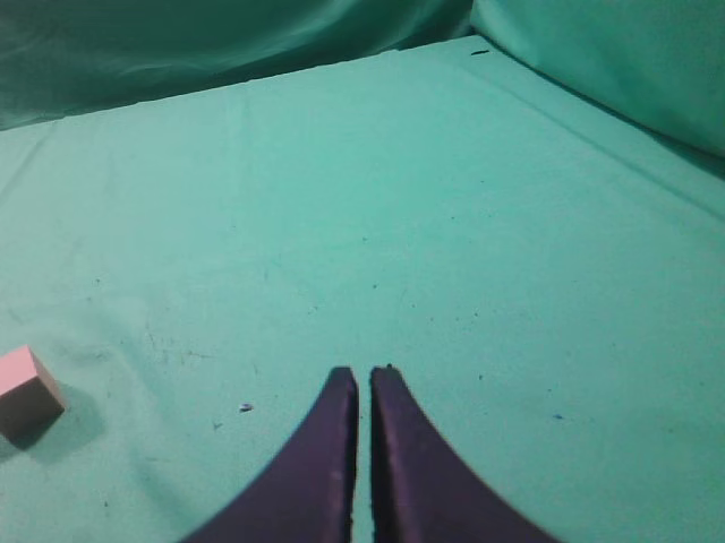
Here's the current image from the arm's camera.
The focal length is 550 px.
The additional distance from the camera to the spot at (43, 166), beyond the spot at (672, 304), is 27.5 cm.
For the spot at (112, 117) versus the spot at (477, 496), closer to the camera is the spot at (477, 496).
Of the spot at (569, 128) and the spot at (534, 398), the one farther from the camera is the spot at (569, 128).
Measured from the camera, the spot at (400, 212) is 41.0 cm away.
